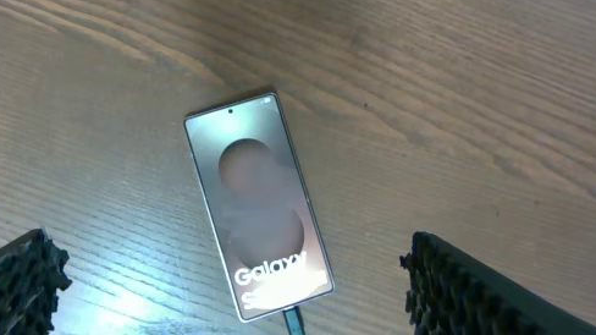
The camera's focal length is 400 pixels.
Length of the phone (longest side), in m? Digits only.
0.163
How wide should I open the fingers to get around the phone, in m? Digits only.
0.077
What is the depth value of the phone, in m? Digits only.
0.310
